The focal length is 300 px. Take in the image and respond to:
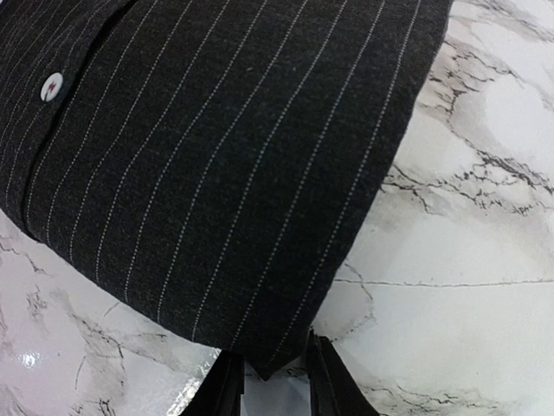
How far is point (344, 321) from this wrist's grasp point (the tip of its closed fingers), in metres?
0.027

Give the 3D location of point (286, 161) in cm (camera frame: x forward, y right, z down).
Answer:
(8.4, 0.5, -1.2)

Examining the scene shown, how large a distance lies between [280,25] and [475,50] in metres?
0.092

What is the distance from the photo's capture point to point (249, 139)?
0.085 meters

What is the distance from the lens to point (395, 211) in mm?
98

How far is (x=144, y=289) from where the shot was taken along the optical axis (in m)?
0.084

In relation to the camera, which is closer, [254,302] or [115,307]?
[254,302]

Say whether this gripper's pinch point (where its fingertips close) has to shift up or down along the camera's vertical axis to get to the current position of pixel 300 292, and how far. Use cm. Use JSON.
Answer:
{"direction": "up", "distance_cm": 2.7}

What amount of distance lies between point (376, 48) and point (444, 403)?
0.135m

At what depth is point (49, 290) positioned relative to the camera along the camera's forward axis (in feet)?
0.353

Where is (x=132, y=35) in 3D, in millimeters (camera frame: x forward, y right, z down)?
(90, -51, -63)

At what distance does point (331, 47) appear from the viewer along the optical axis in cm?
8.5

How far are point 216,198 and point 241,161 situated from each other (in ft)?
0.041

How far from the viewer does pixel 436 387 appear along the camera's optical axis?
0.088m

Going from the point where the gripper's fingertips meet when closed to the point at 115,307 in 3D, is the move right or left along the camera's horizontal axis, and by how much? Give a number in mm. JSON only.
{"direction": "left", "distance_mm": 63}

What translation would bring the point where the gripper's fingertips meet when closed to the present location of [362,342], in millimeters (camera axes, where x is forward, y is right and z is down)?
(0, 31, -4)

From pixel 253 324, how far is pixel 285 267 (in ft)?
0.064

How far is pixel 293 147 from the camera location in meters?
0.084

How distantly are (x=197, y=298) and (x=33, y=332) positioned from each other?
106 millimetres

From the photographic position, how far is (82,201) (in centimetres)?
8.6

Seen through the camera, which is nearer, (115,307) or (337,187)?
(337,187)

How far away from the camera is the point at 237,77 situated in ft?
0.286

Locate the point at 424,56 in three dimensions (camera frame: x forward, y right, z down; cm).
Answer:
(8.5, 5.4, -5.1)

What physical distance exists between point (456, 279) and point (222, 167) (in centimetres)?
9.1
